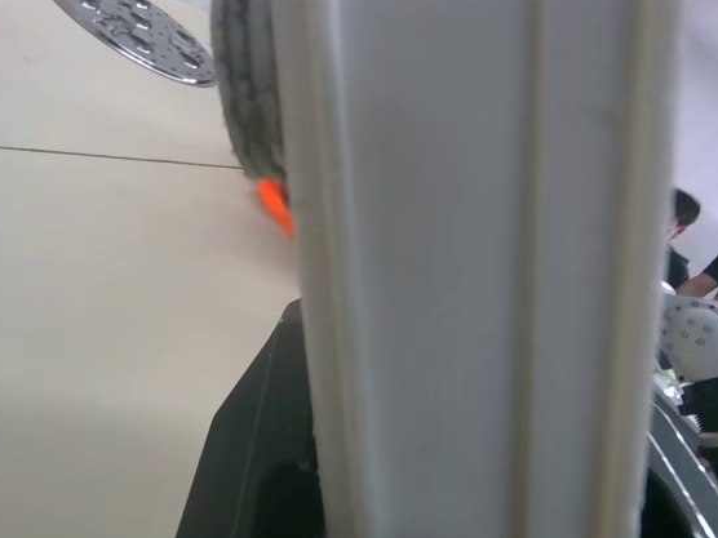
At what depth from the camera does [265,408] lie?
0.213 feet

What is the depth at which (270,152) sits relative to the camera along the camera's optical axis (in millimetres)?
59

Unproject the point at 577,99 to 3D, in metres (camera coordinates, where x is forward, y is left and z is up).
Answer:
(0.053, -0.023, 0.018)

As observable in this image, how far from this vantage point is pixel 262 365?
0.070 metres

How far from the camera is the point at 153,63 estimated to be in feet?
1.488

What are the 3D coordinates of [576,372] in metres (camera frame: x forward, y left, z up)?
(0.058, -0.025, -0.012)

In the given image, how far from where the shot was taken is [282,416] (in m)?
0.064

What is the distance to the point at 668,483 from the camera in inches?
2.57

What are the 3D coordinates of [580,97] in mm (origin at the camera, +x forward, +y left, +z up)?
(53, -23, 18)

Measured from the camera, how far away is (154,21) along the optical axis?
0.514 m

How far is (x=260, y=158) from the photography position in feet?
0.196

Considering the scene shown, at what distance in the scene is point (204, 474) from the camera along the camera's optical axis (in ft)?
0.202
